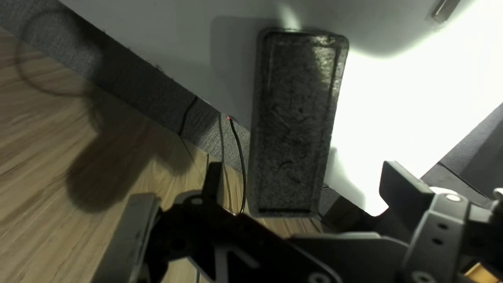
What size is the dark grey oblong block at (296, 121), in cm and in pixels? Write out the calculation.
Physical size ≈ 12.0 cm
Edge pixels: (288, 216), (304, 31)
Size in the image = √((304 − 288)² + (216 − 31)²) = 186 px
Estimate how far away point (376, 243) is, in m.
0.093
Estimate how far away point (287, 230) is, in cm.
103.2
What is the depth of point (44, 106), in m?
0.767
